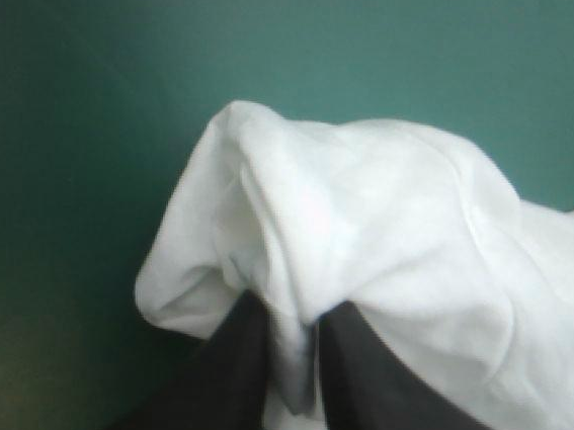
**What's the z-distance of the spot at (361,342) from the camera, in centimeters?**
9.1 cm.

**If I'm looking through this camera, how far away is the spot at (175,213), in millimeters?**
137 mm.

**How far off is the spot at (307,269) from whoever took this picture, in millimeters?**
105 mm.

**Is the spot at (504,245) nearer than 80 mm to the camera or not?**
Nope.

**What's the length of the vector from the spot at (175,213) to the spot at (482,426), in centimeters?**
9.4 cm.

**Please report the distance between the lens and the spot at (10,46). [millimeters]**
168 mm.

